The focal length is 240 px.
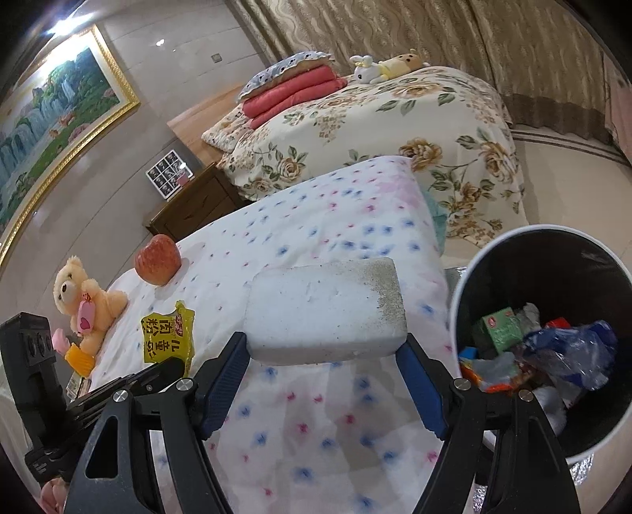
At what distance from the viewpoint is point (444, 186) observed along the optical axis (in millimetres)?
695

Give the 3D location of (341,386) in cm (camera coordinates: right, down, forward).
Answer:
(1.2, 7.2, 14.1)

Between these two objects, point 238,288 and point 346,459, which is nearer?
point 346,459

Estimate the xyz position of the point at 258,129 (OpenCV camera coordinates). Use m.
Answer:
(-0.346, -0.778, 1.135)

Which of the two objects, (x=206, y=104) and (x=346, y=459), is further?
(x=206, y=104)

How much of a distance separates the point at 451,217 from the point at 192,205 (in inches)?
50.46

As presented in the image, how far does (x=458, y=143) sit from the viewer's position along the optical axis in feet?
1.837

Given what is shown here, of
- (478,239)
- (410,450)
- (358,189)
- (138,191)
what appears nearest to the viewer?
(410,450)

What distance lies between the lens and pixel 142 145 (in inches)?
44.99

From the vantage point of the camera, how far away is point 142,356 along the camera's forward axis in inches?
10.35

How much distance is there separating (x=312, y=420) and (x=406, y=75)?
1200mm

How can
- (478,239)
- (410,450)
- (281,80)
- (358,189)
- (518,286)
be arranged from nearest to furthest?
(410,450)
(518,286)
(358,189)
(478,239)
(281,80)

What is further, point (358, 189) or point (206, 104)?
point (206, 104)

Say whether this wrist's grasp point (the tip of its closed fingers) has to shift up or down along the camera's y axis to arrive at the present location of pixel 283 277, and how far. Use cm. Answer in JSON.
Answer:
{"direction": "up", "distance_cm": 3.3}

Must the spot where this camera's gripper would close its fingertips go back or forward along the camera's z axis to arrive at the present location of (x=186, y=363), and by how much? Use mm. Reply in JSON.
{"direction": "forward", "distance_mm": 37}

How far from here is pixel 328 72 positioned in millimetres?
982

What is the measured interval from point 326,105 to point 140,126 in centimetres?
130.9

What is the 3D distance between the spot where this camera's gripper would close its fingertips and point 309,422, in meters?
0.059

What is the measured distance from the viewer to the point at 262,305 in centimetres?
11.9

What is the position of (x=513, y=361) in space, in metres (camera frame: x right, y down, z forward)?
(0.175, 0.082, 0.158)

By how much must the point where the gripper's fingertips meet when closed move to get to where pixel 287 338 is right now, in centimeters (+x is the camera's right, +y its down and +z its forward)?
(-1.6, -0.7, -2.4)

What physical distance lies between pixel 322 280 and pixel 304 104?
1244mm

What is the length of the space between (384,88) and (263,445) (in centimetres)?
102.3

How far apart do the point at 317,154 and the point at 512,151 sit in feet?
2.422

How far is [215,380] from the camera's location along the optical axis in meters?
0.076

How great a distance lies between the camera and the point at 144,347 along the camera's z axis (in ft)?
0.508

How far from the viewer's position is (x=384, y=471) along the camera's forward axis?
9.4 cm
